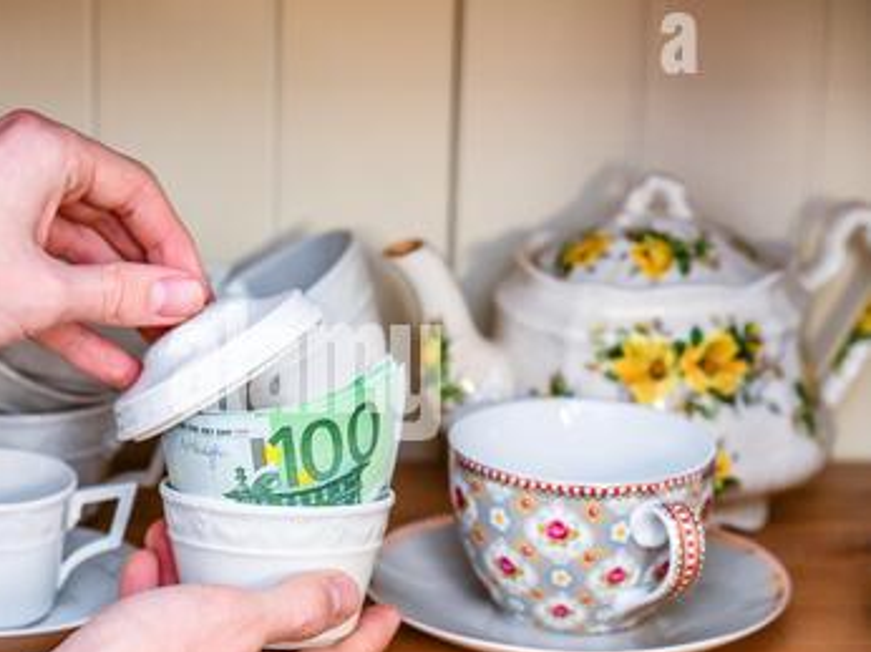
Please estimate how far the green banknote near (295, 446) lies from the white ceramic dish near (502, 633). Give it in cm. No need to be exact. Roughly 13 centimeters.
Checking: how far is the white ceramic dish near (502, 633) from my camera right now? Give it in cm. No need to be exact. Roughly 99 centimeters.
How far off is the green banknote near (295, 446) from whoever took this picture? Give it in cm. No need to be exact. Roughly 92 centimeters.
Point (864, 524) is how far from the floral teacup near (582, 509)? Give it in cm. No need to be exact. Roughly 22 centimeters.
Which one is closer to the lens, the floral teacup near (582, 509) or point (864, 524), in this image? The floral teacup near (582, 509).
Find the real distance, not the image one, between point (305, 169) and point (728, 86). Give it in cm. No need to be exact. Roughly 19 centimeters.
